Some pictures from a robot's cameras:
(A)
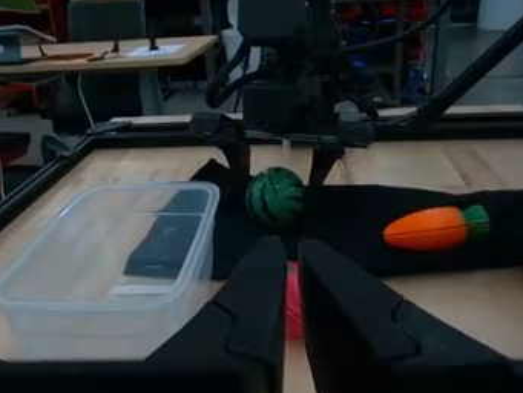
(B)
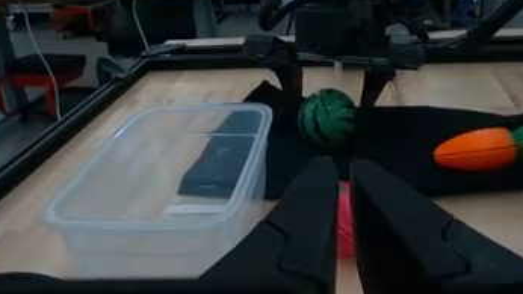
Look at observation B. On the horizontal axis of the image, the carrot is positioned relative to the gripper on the right.
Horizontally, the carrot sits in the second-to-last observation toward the right.
